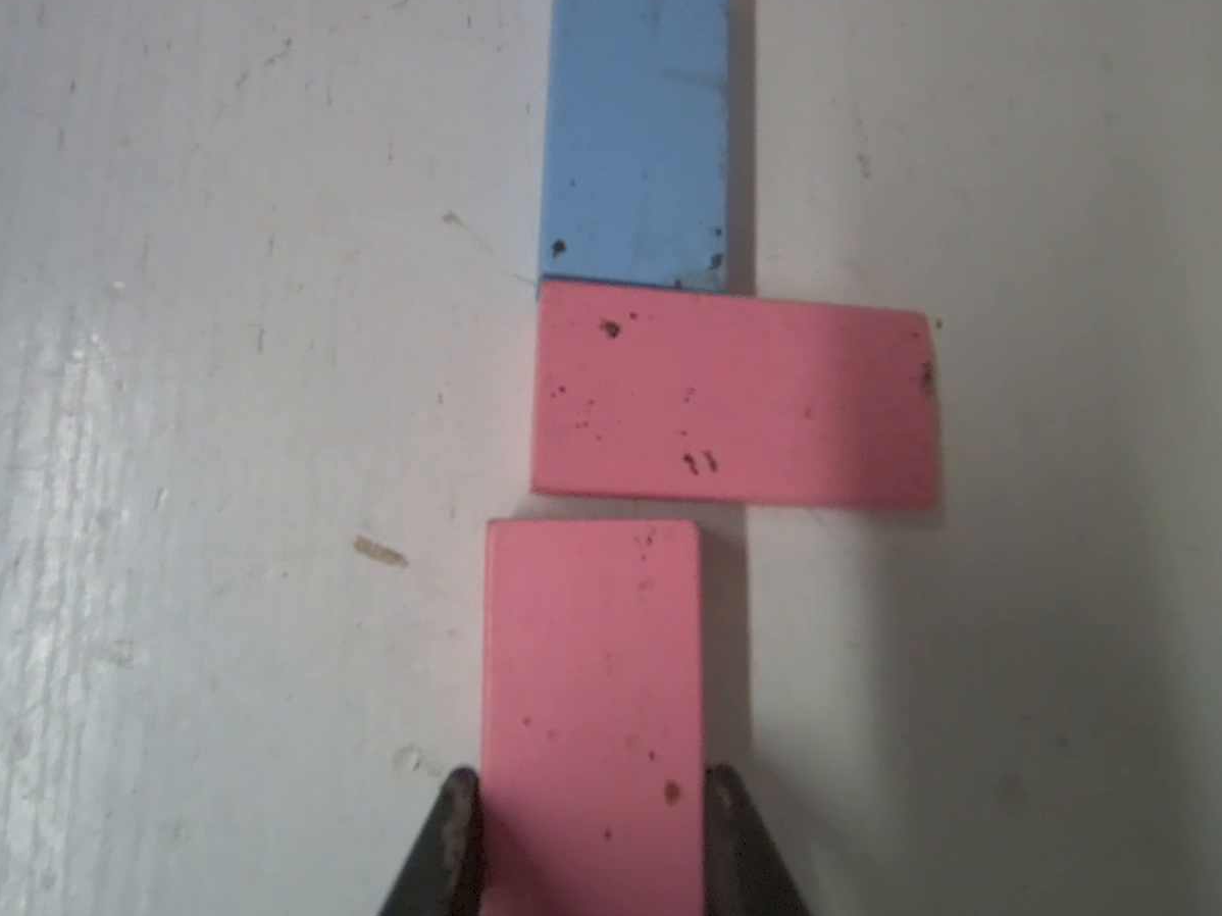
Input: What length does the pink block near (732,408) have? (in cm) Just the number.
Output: 6.0
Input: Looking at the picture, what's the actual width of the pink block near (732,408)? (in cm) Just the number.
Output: 2.8
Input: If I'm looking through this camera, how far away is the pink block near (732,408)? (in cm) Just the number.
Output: 9.9
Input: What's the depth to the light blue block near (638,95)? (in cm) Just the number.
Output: 10.5
